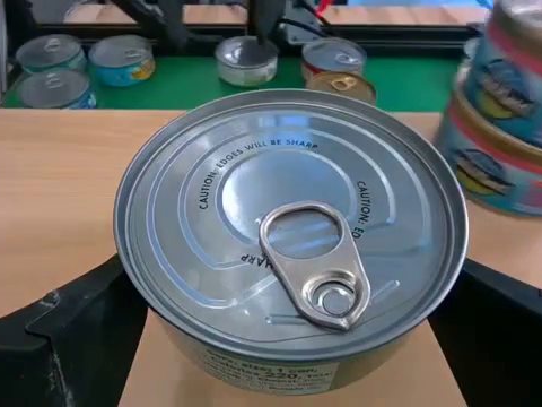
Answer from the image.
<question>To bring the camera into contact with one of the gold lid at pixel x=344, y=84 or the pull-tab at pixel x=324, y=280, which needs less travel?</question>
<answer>The pull-tab</answer>
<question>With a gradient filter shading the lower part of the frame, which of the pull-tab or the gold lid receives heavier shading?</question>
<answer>The pull-tab</answer>
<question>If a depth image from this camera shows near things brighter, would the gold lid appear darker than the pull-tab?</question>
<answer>Yes</answer>
